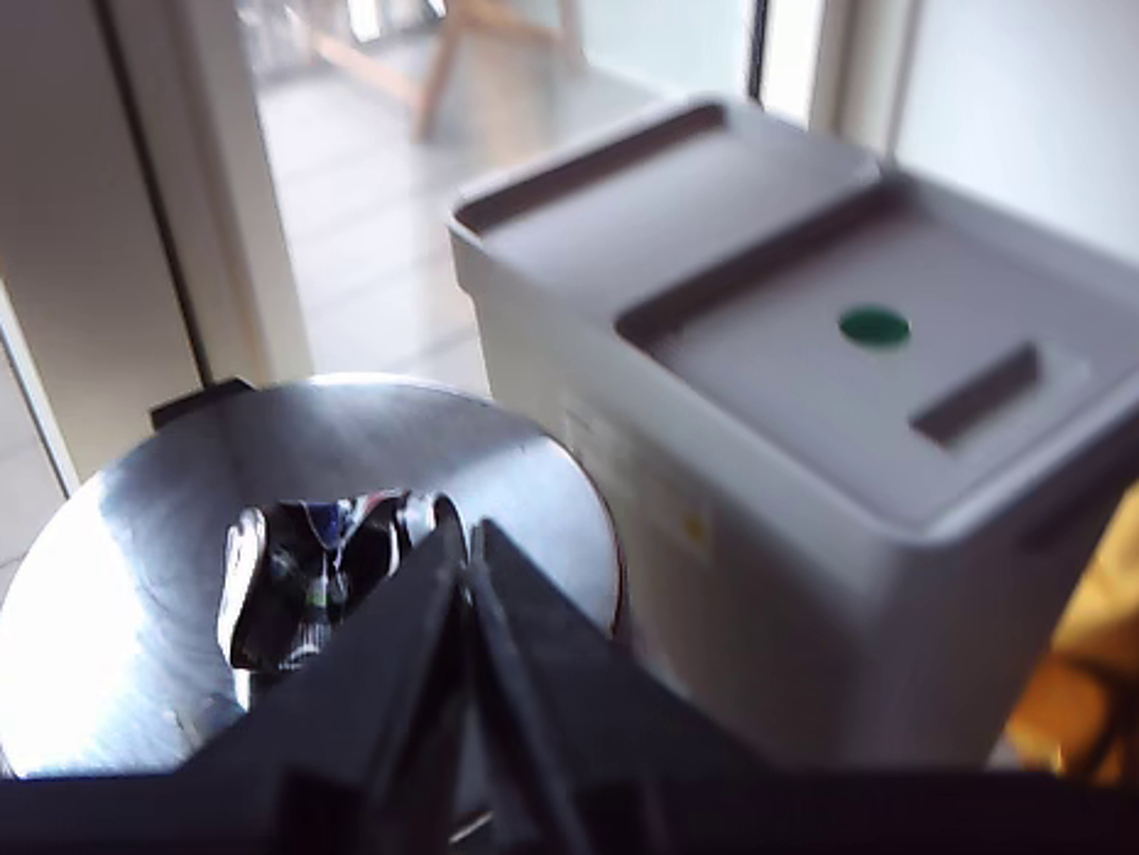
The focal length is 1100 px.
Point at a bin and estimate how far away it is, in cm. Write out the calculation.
Position in the image: (858, 400)
Edge pixels: (454, 233), (1074, 580)
Size in the image = sqrt((1074 - 454)**2 + (580 - 233)**2) = 710 px
Actual size ~ 38.5 cm
Distance from the camera = focal length * actual size / size in the image = 1100 * 38.5 / 710 = 59.6 cm
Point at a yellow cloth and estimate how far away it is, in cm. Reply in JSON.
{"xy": [1103, 716], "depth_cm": 109.7}
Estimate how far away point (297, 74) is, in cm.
81.9
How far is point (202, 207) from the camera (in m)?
0.701
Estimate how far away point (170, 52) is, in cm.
64.0
